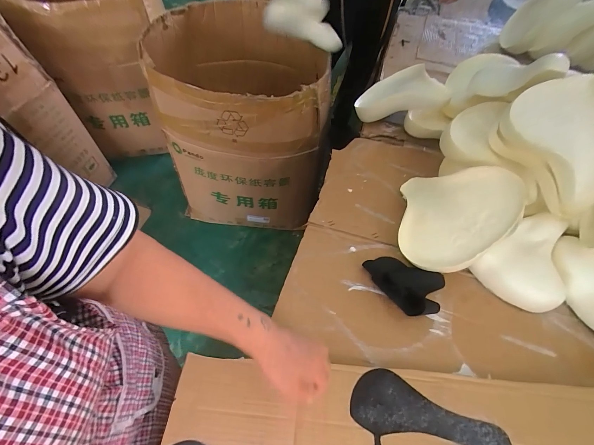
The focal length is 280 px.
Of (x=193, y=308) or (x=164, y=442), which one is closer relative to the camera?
(x=193, y=308)

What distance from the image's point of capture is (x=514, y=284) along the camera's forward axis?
561 mm

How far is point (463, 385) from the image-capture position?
48.0 centimetres

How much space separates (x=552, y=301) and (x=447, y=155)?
1.226 feet

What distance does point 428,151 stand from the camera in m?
0.836

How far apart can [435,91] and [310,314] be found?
0.676 meters

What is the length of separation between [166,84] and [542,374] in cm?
110.5

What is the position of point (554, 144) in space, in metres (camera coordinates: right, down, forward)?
(0.539, -0.163, 0.592)

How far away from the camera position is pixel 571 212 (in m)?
0.578

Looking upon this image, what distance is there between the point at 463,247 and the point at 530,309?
0.190 m

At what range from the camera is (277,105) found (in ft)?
2.696

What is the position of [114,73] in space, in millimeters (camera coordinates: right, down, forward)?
(-766, -626, 1190)

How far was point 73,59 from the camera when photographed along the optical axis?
1119 mm

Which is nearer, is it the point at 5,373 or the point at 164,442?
the point at 5,373

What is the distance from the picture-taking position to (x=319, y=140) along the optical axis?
0.989 meters

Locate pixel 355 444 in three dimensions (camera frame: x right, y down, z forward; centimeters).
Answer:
(8.8, 33.3, 42.4)

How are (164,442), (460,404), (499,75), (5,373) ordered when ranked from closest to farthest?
(5,373), (164,442), (460,404), (499,75)

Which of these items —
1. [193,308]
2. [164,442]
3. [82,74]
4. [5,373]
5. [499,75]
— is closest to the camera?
[5,373]

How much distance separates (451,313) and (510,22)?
1287 mm

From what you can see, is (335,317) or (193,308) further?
(335,317)

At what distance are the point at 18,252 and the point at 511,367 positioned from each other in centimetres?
70.7

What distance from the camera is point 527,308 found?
57.4cm

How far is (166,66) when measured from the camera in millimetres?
1104
